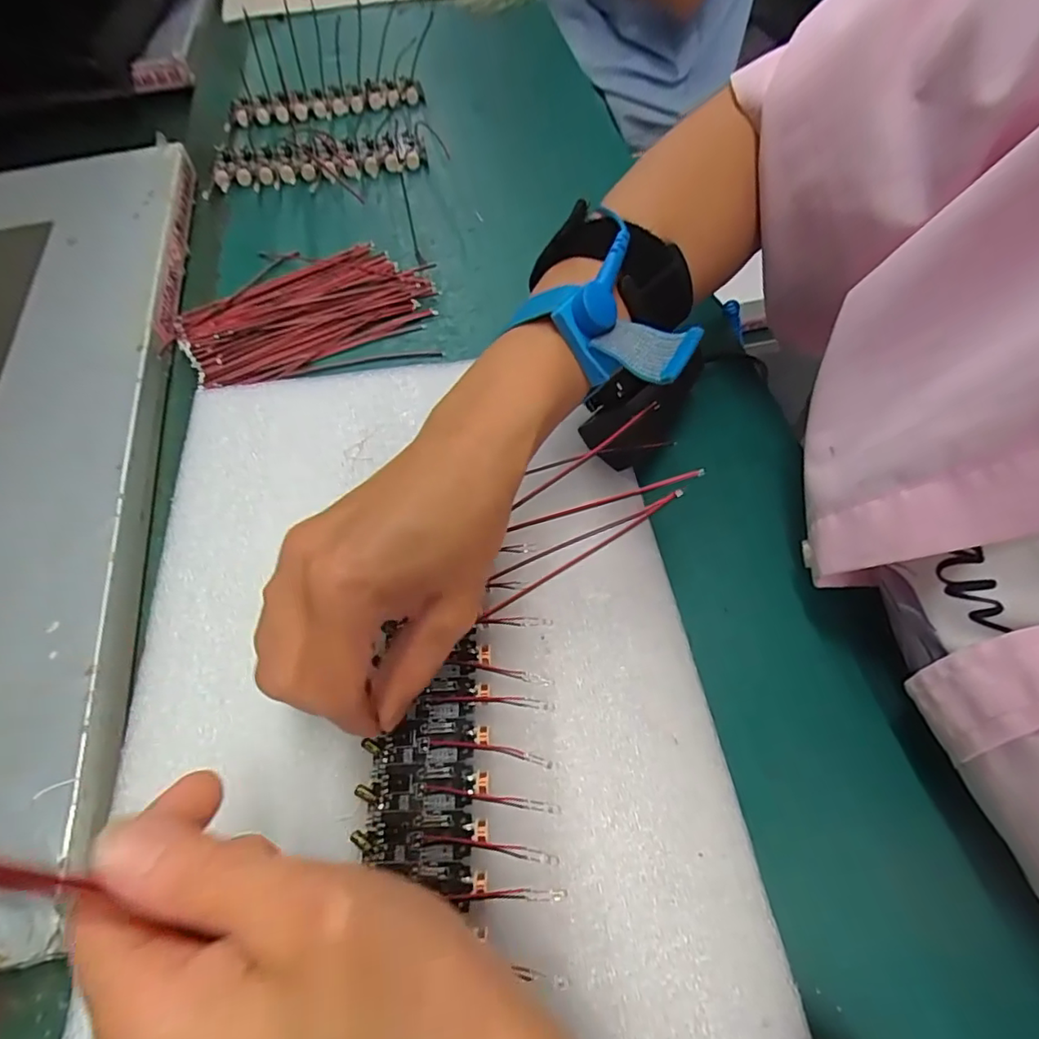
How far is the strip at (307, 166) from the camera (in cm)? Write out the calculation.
Opposite edges: (213, 168), (426, 150)
Real size ≈ 16.2 cm
Size in pixels = sqrt((426 - 213)^2 + (168 - 150)^2) = 214 px
Focal length ≈ 570 px
Distance = focal length * real size / size in pixels = 570 * 16.2 / 214 = 43.1 cm
